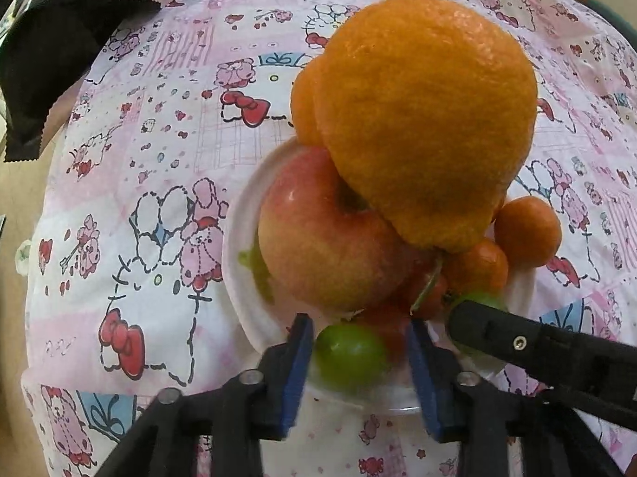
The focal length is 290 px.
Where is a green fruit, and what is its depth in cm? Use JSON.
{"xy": [350, 355], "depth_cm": 10.8}
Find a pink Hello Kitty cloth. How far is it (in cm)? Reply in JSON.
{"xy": [182, 106], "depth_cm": 20.1}
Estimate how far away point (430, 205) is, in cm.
9.0
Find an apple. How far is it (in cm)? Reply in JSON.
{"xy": [329, 248], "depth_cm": 10.9}
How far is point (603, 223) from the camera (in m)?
0.219
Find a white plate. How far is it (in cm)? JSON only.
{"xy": [264, 321], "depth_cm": 13.6}
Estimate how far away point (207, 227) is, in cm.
16.8
